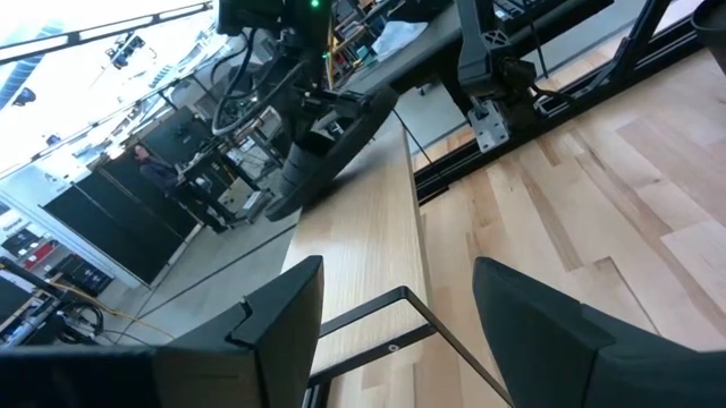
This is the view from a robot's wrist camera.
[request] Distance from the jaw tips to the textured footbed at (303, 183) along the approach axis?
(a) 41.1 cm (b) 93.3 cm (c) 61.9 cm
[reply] (a)
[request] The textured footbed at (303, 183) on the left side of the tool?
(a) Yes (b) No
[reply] (a)
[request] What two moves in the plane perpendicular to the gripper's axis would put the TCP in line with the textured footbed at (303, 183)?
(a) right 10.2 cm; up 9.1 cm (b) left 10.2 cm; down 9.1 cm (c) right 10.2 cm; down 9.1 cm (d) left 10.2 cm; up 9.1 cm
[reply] (b)
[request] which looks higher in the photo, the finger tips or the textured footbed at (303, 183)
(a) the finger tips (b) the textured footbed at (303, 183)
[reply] (b)
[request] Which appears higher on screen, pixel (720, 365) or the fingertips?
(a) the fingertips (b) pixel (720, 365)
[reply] (a)
